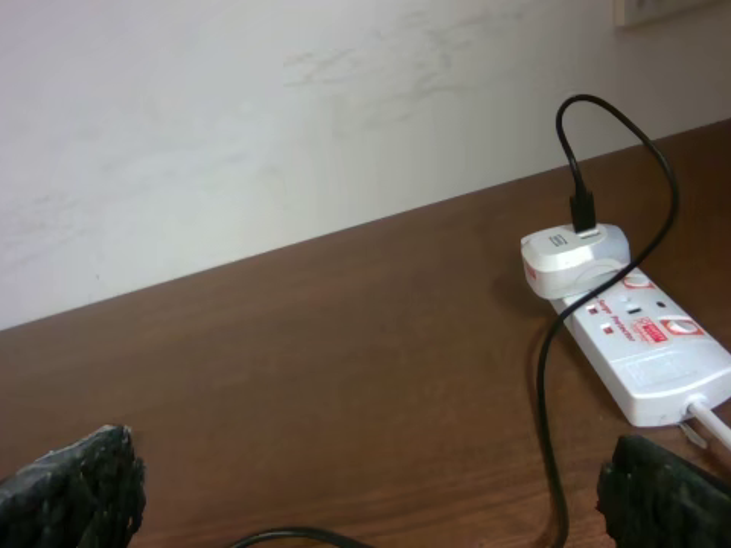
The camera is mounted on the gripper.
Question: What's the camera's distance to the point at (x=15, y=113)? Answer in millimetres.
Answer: 549 mm

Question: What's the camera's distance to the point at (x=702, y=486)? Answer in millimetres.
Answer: 69 mm

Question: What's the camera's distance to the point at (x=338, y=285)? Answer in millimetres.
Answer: 515 mm

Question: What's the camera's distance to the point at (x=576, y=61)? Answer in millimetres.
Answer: 551 mm

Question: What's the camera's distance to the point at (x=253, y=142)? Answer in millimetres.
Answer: 577 mm

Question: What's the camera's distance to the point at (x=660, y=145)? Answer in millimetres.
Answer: 582 mm

